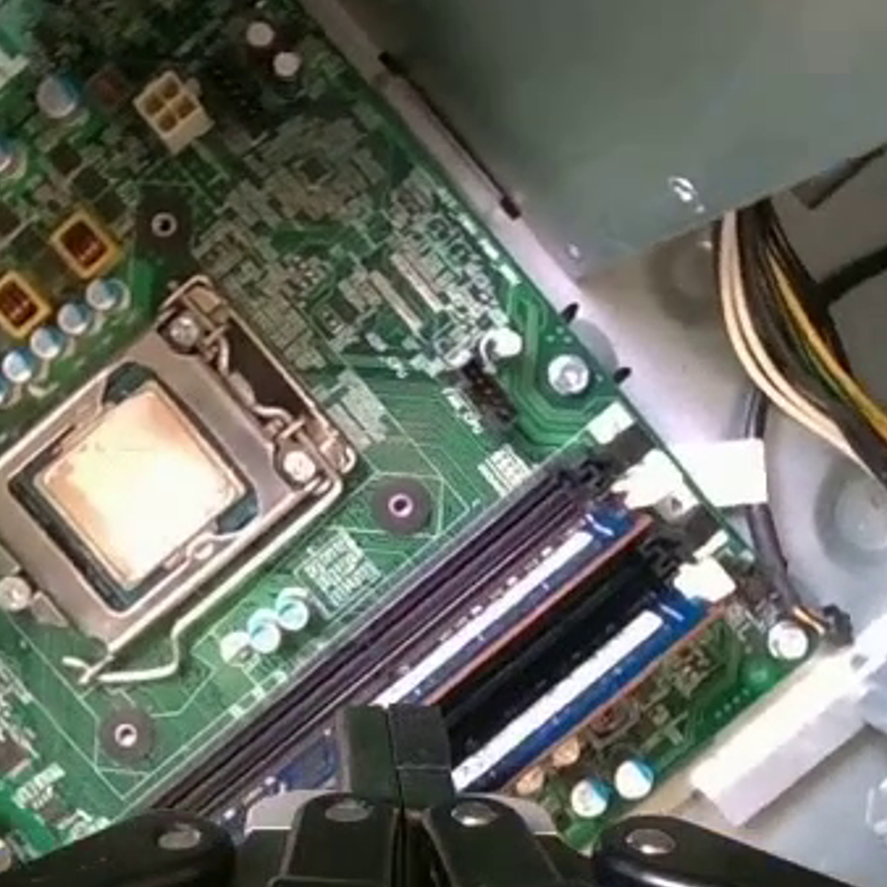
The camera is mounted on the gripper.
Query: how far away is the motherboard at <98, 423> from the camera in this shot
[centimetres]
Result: ~20.9 centimetres
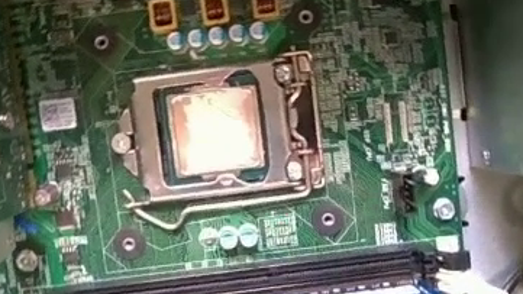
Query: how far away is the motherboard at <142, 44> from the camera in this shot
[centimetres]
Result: ~20.9 centimetres
